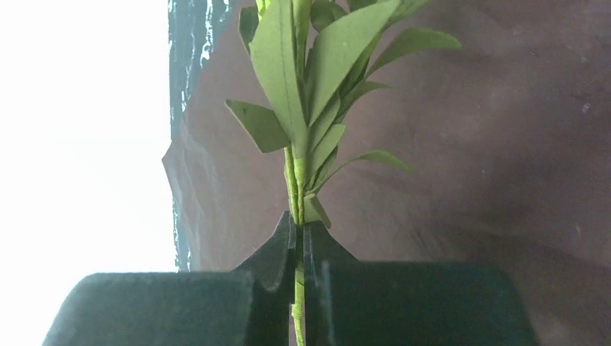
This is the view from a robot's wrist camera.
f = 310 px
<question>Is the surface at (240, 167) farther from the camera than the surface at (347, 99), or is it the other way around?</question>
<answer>the surface at (240, 167)</answer>
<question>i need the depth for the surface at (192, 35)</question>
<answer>around 31 cm</answer>
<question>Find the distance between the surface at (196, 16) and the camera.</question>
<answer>around 29 cm</answer>
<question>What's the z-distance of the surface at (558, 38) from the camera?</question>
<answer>around 11 cm</answer>
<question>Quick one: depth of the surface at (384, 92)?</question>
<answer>around 16 cm</answer>
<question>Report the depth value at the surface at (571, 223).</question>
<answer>around 11 cm</answer>
